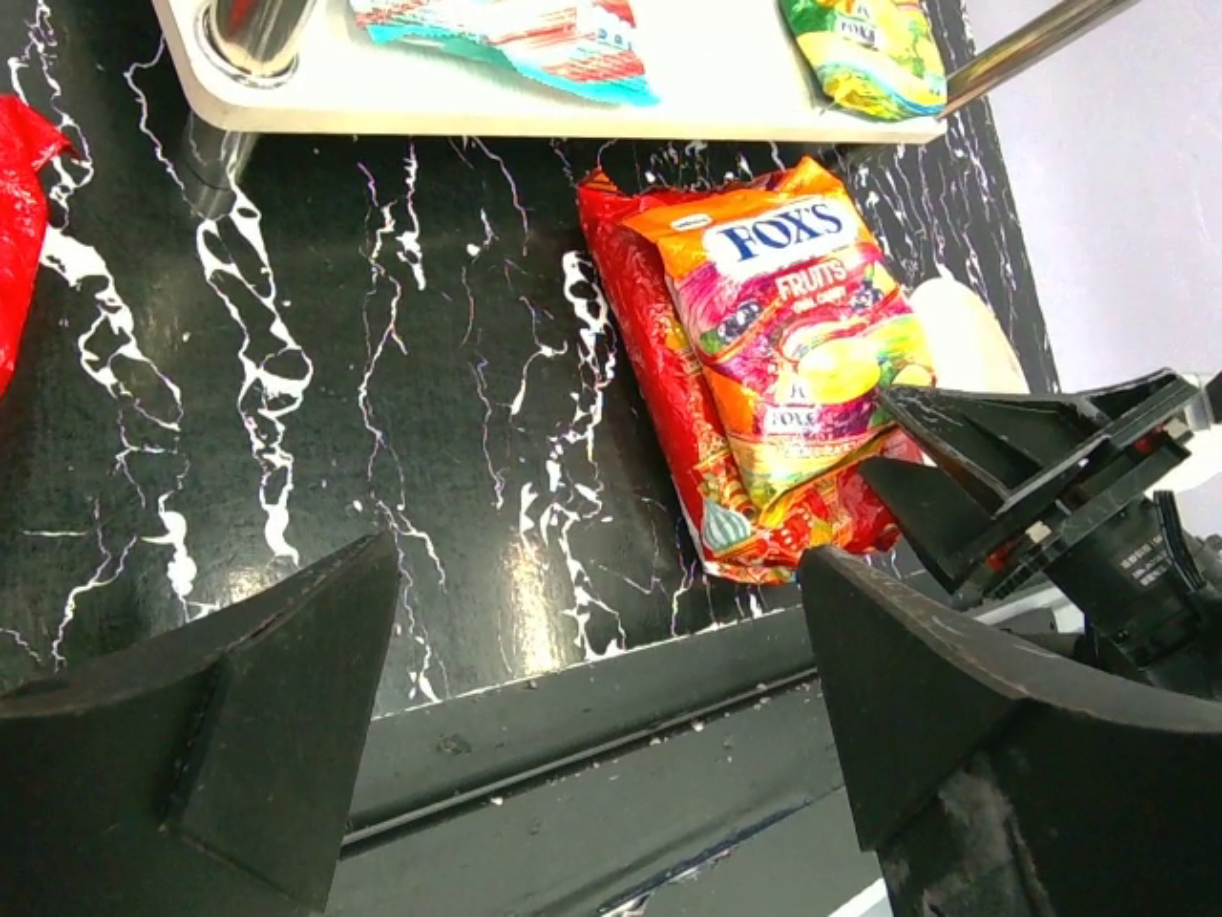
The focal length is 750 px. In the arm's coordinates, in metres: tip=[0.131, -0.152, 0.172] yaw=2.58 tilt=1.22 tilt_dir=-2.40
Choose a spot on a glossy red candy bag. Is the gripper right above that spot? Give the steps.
Glossy red candy bag: pixel (31, 142)
Spot straight below the gripper: (346, 607)
Gap right in the picture ≈ -0.117 m
Gap up in the picture ≈ 0.126 m
Picture right, in the arm's axes = (cos(yaw), sin(yaw)) = (cos(2.58), sin(2.58)) = (-0.846, 0.533)
Picture up, in the arm's axes = (-sin(yaw), cos(yaw)) = (-0.533, -0.846)
Move = gap right × picture right + gap up × picture up = -0.117 × (-0.846, 0.533) + 0.126 × (-0.533, -0.846) = (0.032, -0.169) m
New position = tip + move = (0.131, -0.152) + (0.032, -0.169) = (0.163, -0.321) m
Length of the move = √(0.032² + (-0.169)²) = 0.172 m
Lined up (within 0.02 m)? 0.172 ≥ 0.02, so no
